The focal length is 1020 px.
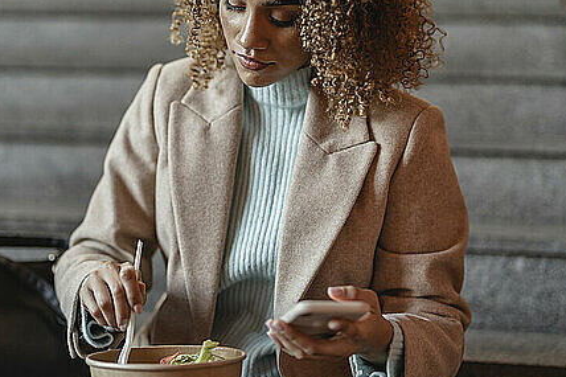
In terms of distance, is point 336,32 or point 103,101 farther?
point 103,101

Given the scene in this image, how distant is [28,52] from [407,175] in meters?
1.63

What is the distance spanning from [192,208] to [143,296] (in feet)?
0.63

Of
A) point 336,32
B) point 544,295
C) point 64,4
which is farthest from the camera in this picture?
point 64,4

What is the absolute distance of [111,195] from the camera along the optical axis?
1.47 m

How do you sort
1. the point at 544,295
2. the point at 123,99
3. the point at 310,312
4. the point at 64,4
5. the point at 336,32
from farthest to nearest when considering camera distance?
1. the point at 64,4
2. the point at 123,99
3. the point at 544,295
4. the point at 336,32
5. the point at 310,312

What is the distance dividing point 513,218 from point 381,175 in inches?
33.0

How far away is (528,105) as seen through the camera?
7.65 feet

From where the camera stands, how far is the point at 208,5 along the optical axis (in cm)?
142

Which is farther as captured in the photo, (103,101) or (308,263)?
(103,101)

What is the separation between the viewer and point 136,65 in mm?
2514

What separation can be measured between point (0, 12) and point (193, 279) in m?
1.58

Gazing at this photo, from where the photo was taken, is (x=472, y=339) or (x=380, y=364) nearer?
(x=380, y=364)

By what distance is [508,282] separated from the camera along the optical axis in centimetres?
189

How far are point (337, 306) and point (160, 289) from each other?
985mm

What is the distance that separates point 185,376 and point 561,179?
4.01ft

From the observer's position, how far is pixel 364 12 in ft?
4.30

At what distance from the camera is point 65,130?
7.27 ft

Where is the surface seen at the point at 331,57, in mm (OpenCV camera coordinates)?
(62, -167, 1299)

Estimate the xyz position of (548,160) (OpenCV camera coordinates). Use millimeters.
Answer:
(541, -57, 2099)

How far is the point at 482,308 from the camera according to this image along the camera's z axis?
191 centimetres

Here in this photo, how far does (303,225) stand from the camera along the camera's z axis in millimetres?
1354

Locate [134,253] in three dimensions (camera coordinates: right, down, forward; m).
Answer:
(-0.22, 0.09, 1.47)
